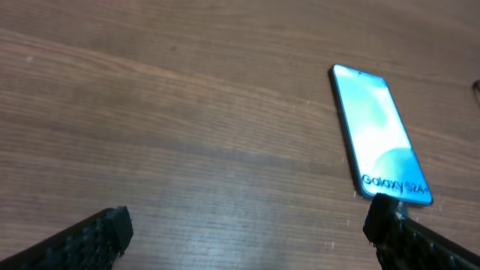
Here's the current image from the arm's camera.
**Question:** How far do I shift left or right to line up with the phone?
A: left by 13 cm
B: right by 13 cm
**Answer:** B

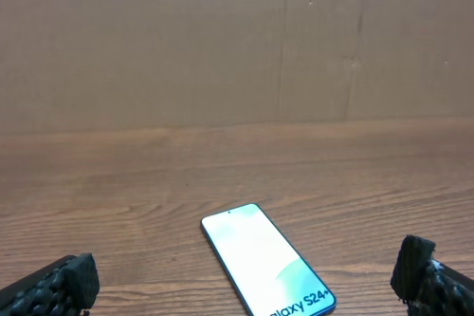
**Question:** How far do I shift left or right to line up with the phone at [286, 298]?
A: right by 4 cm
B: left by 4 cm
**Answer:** A

